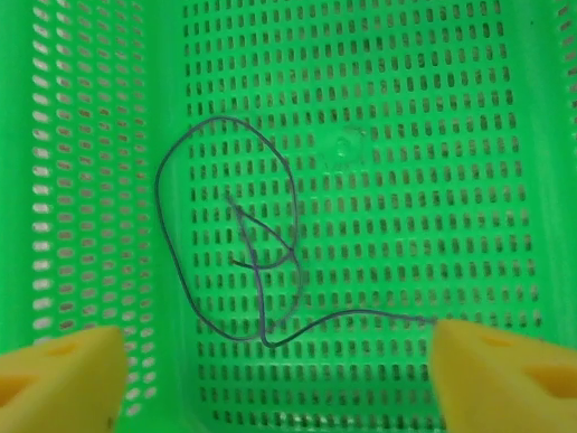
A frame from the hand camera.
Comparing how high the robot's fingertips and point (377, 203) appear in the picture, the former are lower.
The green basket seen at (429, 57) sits 7.0 in from the gripper's fingertips.
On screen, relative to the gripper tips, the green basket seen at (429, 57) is higher.
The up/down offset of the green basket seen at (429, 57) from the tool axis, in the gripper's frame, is 1.3 in up.
